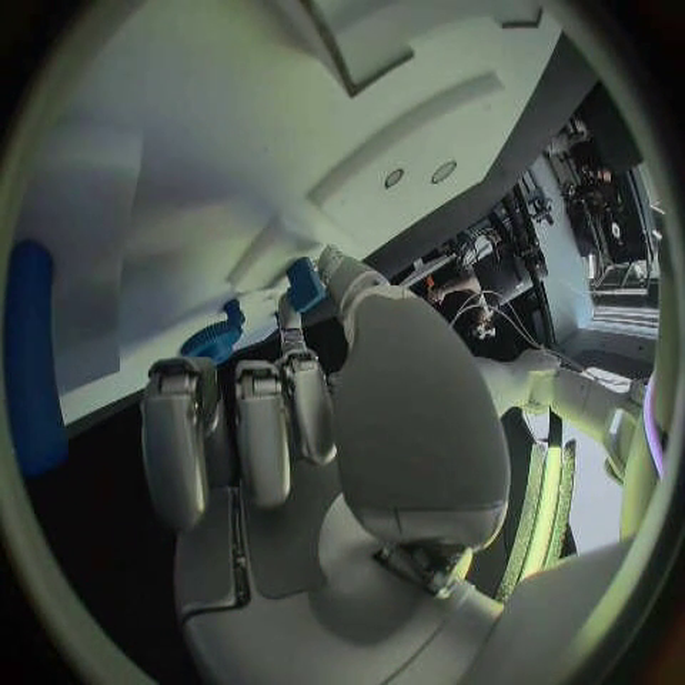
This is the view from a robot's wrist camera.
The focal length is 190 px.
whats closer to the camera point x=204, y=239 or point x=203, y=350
Point x=204, y=239
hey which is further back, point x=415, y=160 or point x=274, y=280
Point x=274, y=280
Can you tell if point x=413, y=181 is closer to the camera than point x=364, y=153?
No
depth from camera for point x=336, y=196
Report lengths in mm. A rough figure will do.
87 mm
